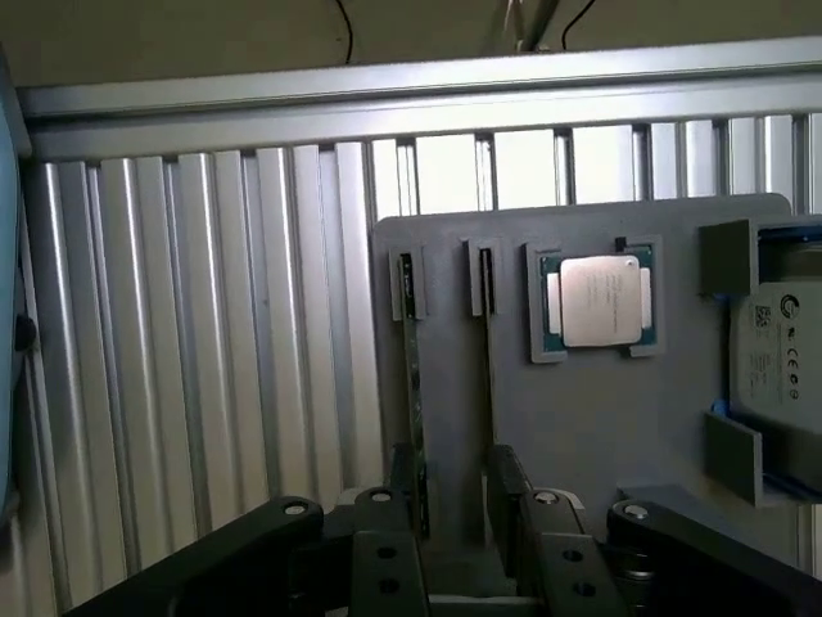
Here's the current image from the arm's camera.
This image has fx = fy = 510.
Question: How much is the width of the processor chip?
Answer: Maybe 1.6 inches.

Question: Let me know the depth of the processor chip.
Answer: I'd say 9.3 inches.

